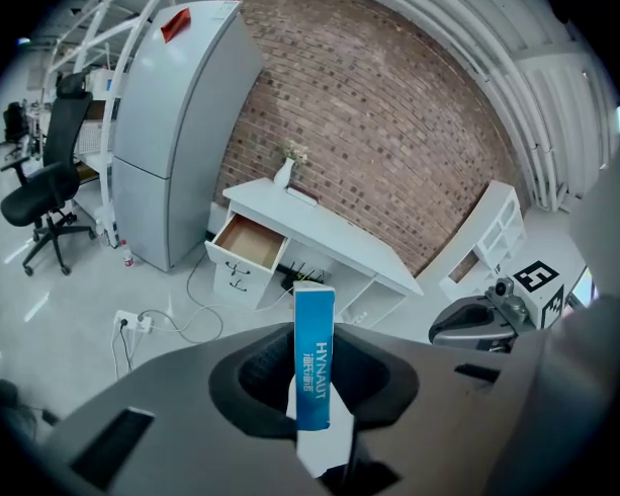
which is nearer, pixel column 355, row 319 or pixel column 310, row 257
Pixel column 355, row 319

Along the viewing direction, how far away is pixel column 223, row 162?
Around 42.3 inches

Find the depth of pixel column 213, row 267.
Around 46.3 inches

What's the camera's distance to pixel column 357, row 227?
Around 50.9 inches

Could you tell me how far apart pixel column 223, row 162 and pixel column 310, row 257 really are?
Around 44.3 inches

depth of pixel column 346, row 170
Around 43.9 inches

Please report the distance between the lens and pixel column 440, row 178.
Around 42.2 inches

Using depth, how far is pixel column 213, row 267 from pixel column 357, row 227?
Around 50.5 inches

